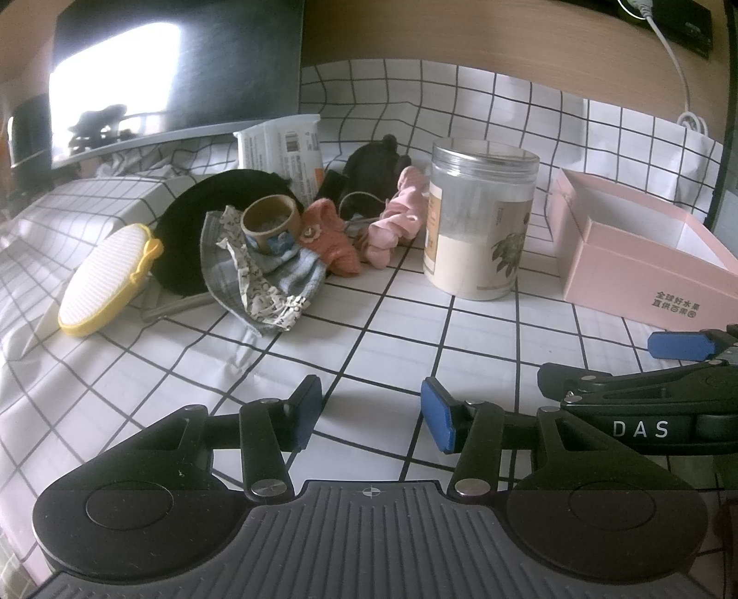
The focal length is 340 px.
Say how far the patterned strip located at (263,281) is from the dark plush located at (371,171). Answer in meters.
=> Approximately 0.162m.
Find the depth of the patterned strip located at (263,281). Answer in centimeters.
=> The depth is 21.5cm.
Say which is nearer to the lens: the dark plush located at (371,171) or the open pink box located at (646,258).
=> The open pink box is nearer.
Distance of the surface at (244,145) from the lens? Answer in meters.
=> 0.288m.
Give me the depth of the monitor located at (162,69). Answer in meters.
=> Its depth is about 0.334m.
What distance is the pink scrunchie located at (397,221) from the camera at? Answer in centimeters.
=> Its depth is about 24.9cm.
